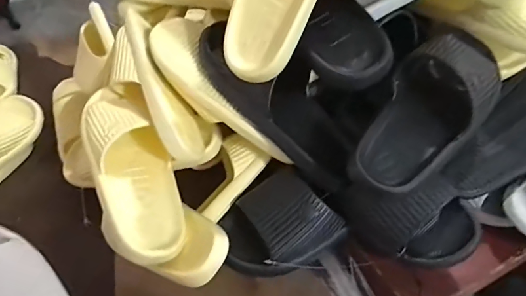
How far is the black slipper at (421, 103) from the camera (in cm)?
43.2
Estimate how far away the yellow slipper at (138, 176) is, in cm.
48.4
